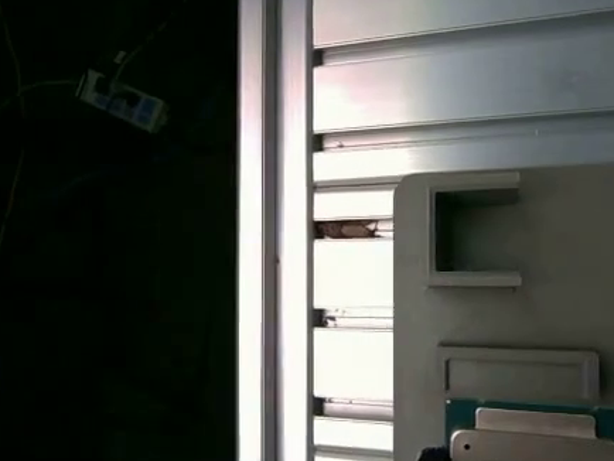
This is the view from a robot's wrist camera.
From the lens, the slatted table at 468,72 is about 8.9 inches away.
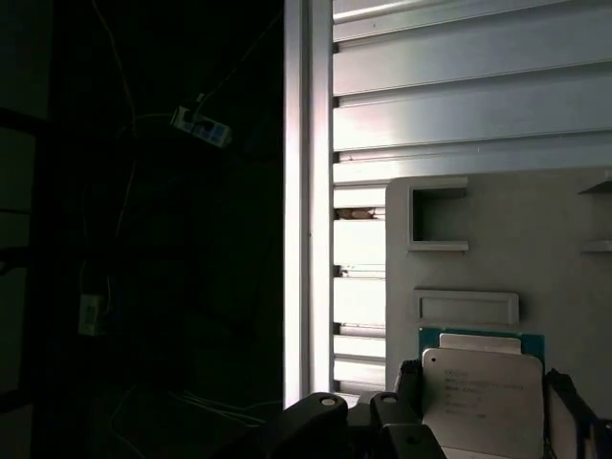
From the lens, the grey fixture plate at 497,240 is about 8.4 inches away.
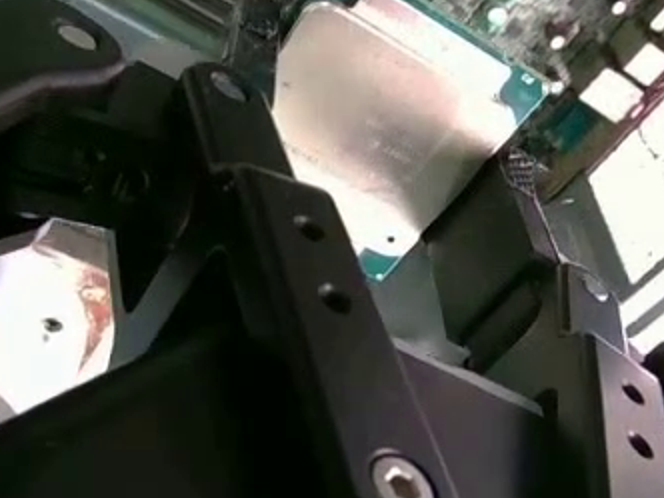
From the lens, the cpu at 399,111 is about 5.9 inches away.
